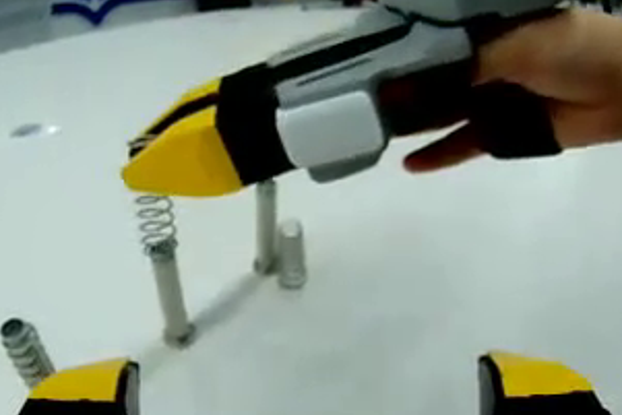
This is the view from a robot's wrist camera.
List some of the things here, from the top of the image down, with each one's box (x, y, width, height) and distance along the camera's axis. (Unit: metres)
grey metal cylinder: [254, 180, 23, 97]; 0.249 m
grey metal cylinder: [277, 219, 31, 70]; 0.250 m
grey metal cylinder: [147, 242, 47, 105]; 0.198 m
grey metal cylinder: [0, 318, 56, 70]; 0.127 m

